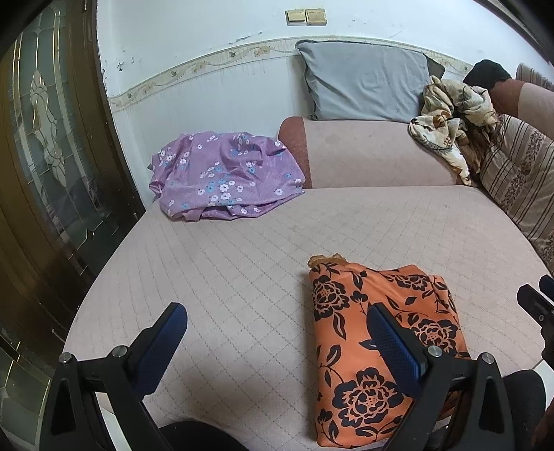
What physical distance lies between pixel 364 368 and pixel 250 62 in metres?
1.072

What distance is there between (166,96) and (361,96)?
888 millimetres

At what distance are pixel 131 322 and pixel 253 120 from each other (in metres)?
0.904

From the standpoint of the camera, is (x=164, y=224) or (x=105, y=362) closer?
(x=105, y=362)

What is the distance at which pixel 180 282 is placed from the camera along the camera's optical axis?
0.424 m

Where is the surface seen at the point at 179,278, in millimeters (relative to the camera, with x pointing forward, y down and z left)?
(435, 111, 211)

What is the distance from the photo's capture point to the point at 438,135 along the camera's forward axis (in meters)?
0.614

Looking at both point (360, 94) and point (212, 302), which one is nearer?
point (212, 302)

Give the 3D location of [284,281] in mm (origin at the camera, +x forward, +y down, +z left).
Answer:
(402, 104, -13)

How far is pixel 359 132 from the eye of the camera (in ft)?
2.290

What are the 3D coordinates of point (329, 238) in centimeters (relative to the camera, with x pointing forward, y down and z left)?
(49.5, 3.0, -11.9)

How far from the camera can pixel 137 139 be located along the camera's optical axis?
0.981 m

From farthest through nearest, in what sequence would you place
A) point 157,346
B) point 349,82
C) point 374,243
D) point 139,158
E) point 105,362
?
point 139,158 → point 349,82 → point 374,243 → point 157,346 → point 105,362

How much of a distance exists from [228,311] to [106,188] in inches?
38.48

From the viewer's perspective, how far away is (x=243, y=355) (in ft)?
0.919

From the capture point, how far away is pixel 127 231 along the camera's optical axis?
3.290 feet

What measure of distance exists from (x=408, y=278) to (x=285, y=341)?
22.2cm

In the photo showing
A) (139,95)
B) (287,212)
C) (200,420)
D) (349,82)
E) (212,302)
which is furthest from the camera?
(139,95)

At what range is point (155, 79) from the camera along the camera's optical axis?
2.608ft

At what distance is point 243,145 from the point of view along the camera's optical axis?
0.723 meters

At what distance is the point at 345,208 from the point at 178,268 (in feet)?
1.514

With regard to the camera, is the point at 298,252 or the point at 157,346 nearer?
the point at 157,346

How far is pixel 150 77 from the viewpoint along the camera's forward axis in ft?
2.584
